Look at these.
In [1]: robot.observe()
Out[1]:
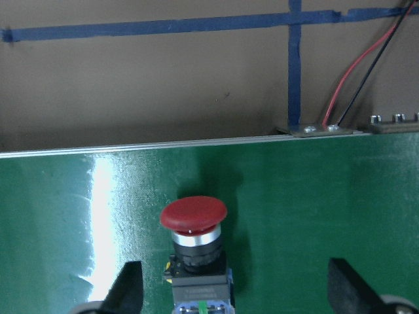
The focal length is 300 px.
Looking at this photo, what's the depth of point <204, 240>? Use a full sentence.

Looking through the camera, point <204, 240> is about 17.4 centimetres away.

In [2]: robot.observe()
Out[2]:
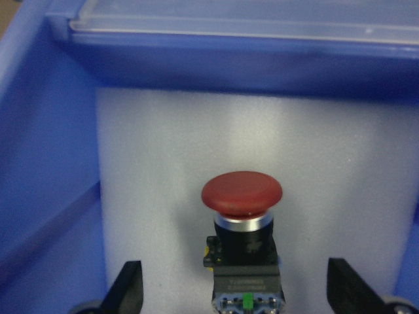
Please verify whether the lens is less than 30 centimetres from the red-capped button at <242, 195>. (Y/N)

Y.

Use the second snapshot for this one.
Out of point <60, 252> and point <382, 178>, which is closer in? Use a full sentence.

For point <60, 252> versus point <382, 178>, closer to the camera is point <60, 252>.

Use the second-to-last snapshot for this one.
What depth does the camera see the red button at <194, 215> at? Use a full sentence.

The red button at <194, 215> is at a depth of 17.4 centimetres.

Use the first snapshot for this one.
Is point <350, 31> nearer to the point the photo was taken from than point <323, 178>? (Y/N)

N.

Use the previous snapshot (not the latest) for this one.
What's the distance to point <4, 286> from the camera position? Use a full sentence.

Relative to the camera, point <4, 286> sits at a depth of 21.4 centimetres.

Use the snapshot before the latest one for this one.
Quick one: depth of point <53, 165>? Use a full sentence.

Point <53, 165> is at a depth of 19.9 centimetres.

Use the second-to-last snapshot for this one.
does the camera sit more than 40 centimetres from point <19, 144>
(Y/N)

N.

